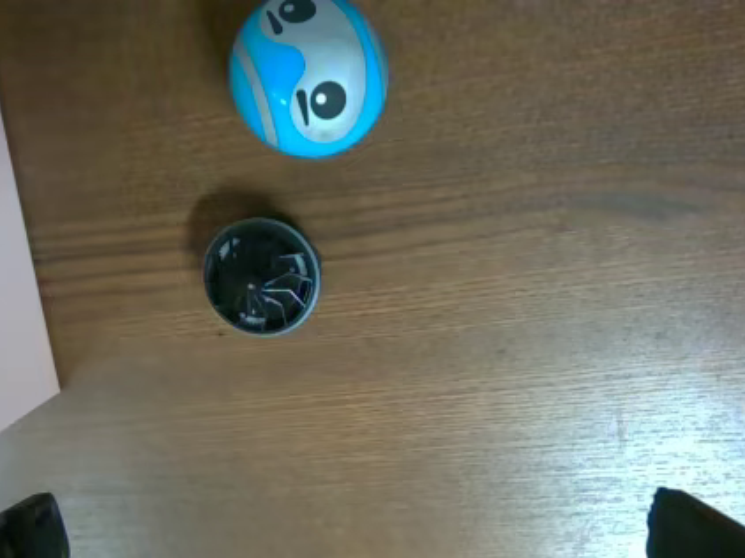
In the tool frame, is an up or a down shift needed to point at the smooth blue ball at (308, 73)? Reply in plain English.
In the gripper's frame, pointing straight at the smooth blue ball at (308, 73) requires the gripper to move up.
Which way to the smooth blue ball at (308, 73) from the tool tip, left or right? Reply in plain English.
The smooth blue ball at (308, 73) is positioned to the gripper's left.
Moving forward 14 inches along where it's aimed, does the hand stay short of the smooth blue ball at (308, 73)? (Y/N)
N
